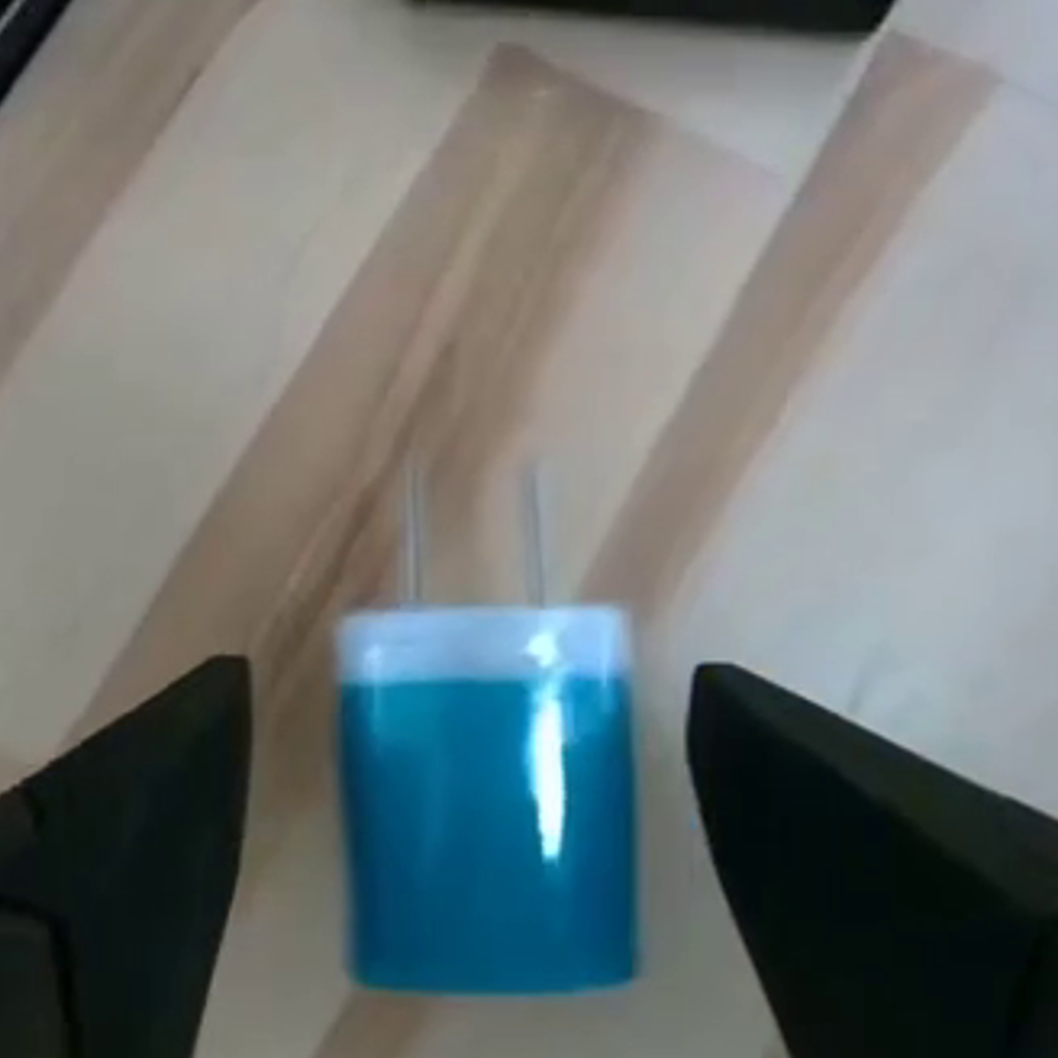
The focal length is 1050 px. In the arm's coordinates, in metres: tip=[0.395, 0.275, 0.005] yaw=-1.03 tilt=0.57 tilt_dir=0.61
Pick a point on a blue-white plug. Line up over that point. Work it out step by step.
Blue-white plug: at (491, 795)
Going straight down, the gripper lands at: (475, 702)
Offset right in the image ≈ 0.001 m
Offset up in the image ≈ -0.010 m
Image right, in the arm's axes = (cos(yaw), sin(yaw)) = (cos(-1.03), sin(-1.03)) = (0.515, -0.857)
Image up, in the arm's axes = (-sin(yaw), cos(yaw)) = (0.857, 0.515)
Move = offset right * image right + offset up * image up = 0.001 * (0.515, -0.857) + (-0.010) * (0.857, 0.515) = (-0.008, -0.006) m
Goal = tip + move = (0.395, 0.275) + (-0.008, -0.006) = (0.387, 0.269) m
Distance to move = sqrt((-0.008)^2 + (-0.006)^2) = 0.010 m
Lined up before moving (within 0.02 m)? 0.010 < 0.02, so yes
